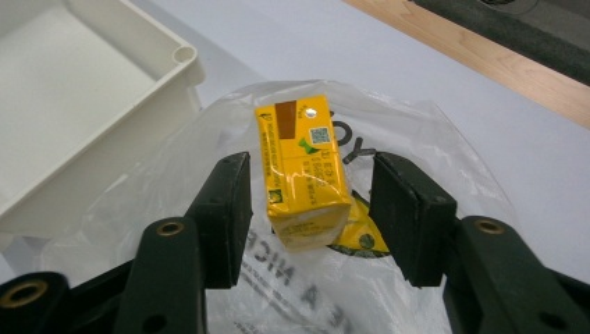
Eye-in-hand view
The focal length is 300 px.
<question>Point to the yellow carton, then give the depth in m. Write null for anything that's not in the picture.</question>
<answer>(302, 170), 0.147 m</answer>
<question>Any idea how far pixel (400, 49) is from pixel (423, 28), in m?</question>
<answer>0.069 m</answer>
<question>Pixel (288, 43) and pixel (331, 138): which one is nearer to the camera?</question>
<answer>pixel (331, 138)</answer>
